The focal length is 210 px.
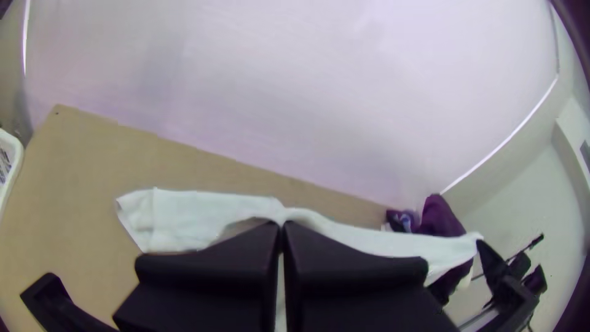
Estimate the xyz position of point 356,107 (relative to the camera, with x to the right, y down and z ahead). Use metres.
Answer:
(0.191, -0.155, 0.490)

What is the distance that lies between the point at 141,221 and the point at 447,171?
111.5 centimetres

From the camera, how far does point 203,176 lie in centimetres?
37.0

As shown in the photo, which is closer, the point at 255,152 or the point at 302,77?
the point at 302,77

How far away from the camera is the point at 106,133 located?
296 millimetres

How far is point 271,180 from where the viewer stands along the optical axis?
456mm

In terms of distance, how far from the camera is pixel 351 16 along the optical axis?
312mm

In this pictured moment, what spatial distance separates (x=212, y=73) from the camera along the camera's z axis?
397 millimetres

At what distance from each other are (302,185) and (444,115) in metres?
0.512

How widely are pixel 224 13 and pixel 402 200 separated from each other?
3.339 feet

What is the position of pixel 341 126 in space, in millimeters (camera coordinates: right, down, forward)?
(162, -115, 536)

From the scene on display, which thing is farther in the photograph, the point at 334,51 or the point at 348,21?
the point at 334,51

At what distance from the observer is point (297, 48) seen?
14.52 inches

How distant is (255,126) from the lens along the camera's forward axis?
517 millimetres

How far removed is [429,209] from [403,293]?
552mm

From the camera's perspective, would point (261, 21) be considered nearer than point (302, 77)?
Yes

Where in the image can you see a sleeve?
(178, 215)

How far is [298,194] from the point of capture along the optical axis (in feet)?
1.555
